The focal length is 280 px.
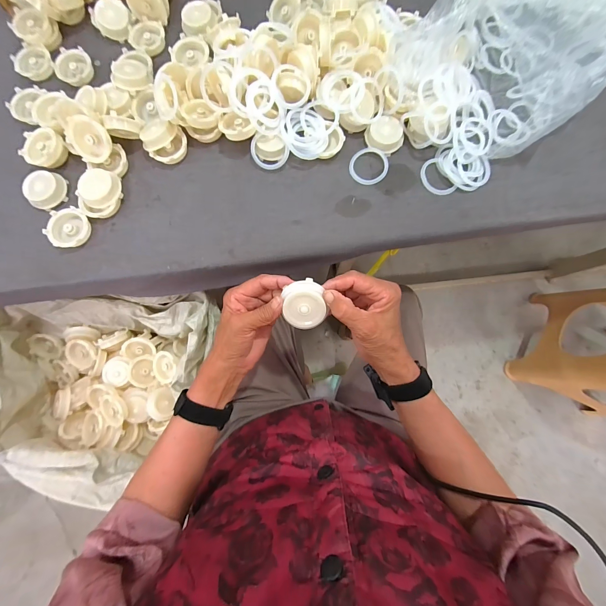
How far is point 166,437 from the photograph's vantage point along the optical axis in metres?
0.322

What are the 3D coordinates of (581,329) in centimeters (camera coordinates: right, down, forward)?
(109.8, 10.6, 110.8)

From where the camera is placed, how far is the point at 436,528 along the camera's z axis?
0.795ft

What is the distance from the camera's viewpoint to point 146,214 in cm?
42.4

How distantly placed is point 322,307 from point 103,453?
0.450 meters

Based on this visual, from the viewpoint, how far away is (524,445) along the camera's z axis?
3.385ft

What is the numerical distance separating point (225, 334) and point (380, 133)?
14.53 inches

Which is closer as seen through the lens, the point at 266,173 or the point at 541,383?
the point at 266,173

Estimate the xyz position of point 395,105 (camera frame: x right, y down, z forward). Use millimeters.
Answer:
(136, -289, 410)

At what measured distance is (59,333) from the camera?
0.545 metres

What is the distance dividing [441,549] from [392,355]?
16.3cm

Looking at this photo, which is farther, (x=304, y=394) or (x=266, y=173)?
(x=304, y=394)

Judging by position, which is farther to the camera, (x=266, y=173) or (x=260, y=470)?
(x=266, y=173)

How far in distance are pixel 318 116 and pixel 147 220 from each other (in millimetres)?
299

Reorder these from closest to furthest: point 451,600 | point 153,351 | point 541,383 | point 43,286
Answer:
point 451,600 → point 43,286 → point 153,351 → point 541,383

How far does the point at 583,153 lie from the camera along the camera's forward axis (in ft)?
1.436

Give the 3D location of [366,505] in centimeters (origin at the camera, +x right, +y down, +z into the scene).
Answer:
(5.5, 17.8, 24.6)

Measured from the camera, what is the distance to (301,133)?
0.420 metres

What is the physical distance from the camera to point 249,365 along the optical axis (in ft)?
1.144

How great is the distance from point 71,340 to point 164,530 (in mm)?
412

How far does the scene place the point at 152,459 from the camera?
1.045ft

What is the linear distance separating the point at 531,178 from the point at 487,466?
42.1 centimetres

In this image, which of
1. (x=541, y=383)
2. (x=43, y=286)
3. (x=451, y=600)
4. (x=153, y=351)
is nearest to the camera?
(x=451, y=600)
